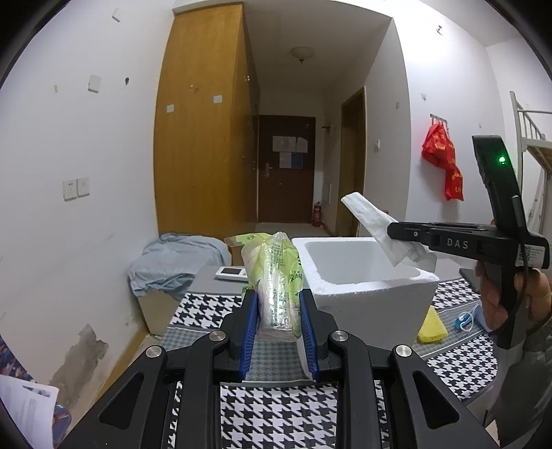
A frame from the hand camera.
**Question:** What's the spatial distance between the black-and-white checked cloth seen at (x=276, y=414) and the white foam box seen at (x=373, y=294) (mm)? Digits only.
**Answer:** 193

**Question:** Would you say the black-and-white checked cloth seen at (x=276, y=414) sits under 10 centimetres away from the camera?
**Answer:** no

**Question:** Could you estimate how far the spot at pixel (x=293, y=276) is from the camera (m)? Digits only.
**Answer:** 0.130

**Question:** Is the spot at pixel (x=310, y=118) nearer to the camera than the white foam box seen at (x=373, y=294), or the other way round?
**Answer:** white foam box seen at (x=373, y=294)

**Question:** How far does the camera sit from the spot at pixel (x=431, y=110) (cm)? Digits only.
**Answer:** 107.9

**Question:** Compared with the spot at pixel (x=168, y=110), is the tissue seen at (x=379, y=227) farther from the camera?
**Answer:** no

